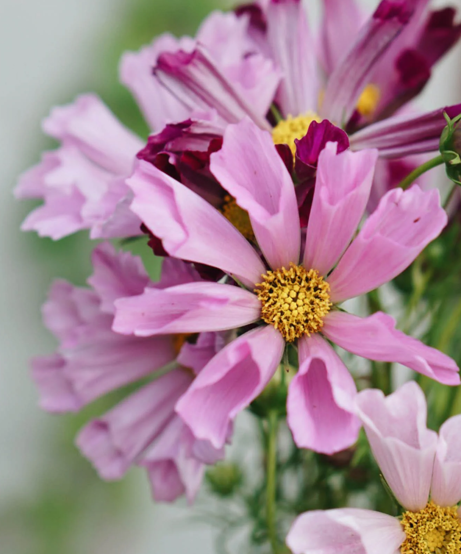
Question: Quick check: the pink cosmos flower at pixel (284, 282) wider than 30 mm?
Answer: yes

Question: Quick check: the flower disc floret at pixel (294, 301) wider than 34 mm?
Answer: no

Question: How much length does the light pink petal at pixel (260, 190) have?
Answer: 28 mm

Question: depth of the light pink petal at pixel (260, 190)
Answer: 193 mm

